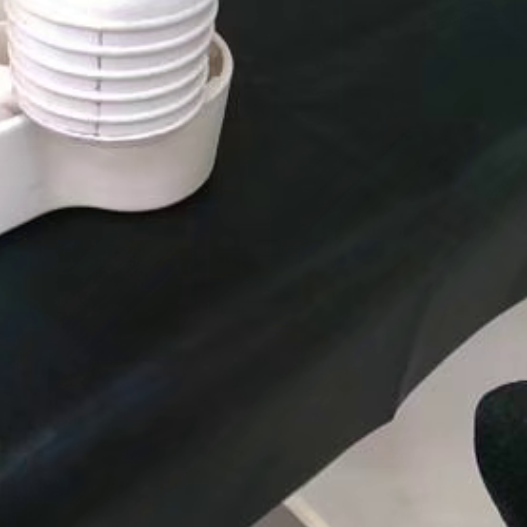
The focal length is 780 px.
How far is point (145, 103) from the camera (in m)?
0.213
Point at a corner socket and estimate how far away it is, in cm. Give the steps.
Position in the image: (120, 149)
Opposite edges: (52, 191), (225, 103)
Apparent size = sqrt((225 - 52)**2 + (191 - 103)**2) = 194 px
True size ~ 6.0 cm
Depth = focal length * true size / apparent size = 780 * 6.0 / 194 = 24.1 cm
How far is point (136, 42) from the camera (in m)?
0.199
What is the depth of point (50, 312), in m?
0.220
